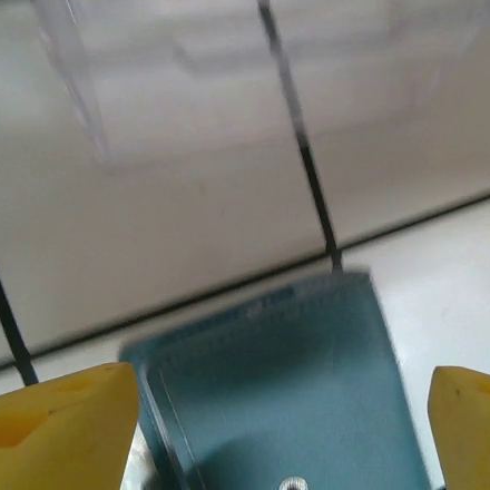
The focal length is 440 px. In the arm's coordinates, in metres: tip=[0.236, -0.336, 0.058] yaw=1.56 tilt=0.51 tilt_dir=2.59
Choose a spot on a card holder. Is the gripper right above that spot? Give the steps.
Card holder: pixel (280, 390)
Going straight down, the gripper lands at: (252, 344)
Offset right in the image ≈ 0.008 m
Offset up in the image ≈ -0.014 m
Image right, in the arm's axes = (cos(yaw), sin(yaw)) = (cos(1.56), sin(1.56)) = (0.011, 1.000)
Image up, in the arm's axes = (-sin(yaw), cos(yaw)) = (-1.000, 0.011)
Move = offset right × image right + offset up × image up = 0.008 × (0.011, 1.000) + (-0.014) × (-1.000, 0.011) = (0.014, 0.008) m
Goal = tip + move = (0.236, -0.336) + (0.014, 0.008) = (0.250, -0.328) m
Length of the move = √(0.014² + 0.008²) = 0.016 m
Lined up (within 0.02 m)? 0.016 < 0.02, so yes
